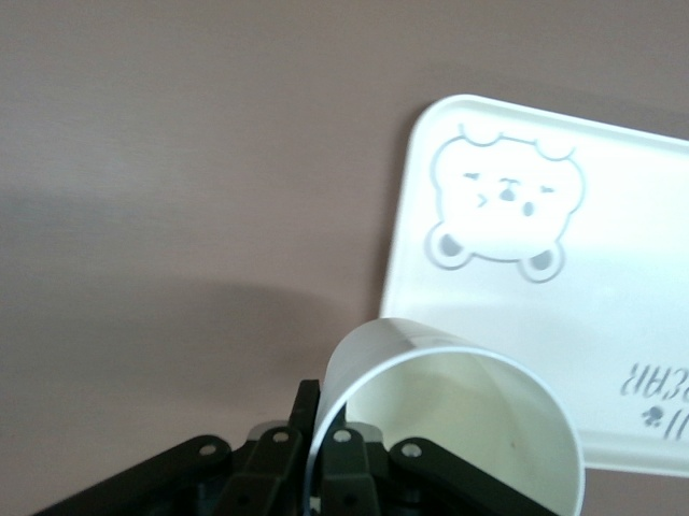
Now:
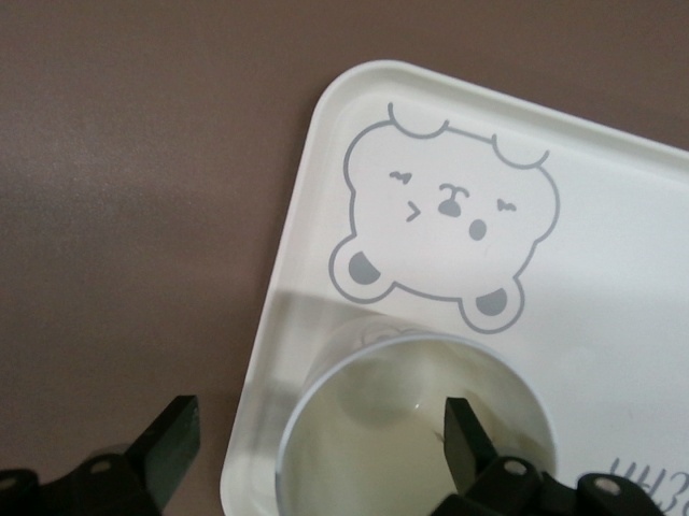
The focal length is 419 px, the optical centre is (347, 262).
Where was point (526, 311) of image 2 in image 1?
[567, 264]
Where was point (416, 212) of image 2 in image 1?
[484, 200]
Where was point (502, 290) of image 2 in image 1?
[548, 251]
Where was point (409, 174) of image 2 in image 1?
[477, 174]
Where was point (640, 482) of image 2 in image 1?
[652, 378]
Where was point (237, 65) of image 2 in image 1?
[348, 105]
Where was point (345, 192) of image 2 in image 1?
[432, 191]
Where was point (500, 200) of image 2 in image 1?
[542, 186]
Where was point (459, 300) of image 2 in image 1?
[518, 261]
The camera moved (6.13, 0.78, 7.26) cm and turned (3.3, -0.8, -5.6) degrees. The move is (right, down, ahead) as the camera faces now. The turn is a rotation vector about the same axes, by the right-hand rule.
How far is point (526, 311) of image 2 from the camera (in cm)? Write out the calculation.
Match in image 1: (567, 264)
Lens distortion: small
With the camera's turn undone = (567, 264) rotated by (-3.3, 0.8, 5.6) degrees = (573, 310)
Parallax in x = 573 - 526 = 47 px
Pixels from centre = 573 - 347 = 226 px
Depth = (focal length * move right - pixels from centre * move ahead) / parallax = (419 * 6.13 - 226 * 7.26) / 47 = (2568.47 - 1640.76) / 47 = 927.71 / 47 = 19.7 cm
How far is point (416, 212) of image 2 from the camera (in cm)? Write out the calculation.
Match in image 1: (484, 200)
Lens distortion: small
With the camera's turn undone = (484, 200) rotated by (-3.3, 0.8, 5.6) degrees = (494, 238)
Parallax in x = 494 - 416 = 78 px
Pixels from centre = 494 - 347 = 147 px
Depth = (focal length * move right - pixels from centre * move ahead) / parallax = (419 * 6.13 - 147 * 7.26) / 78 = (2568.47 - 1067.22) / 78 = 1501.25 / 78 = 19.2 cm
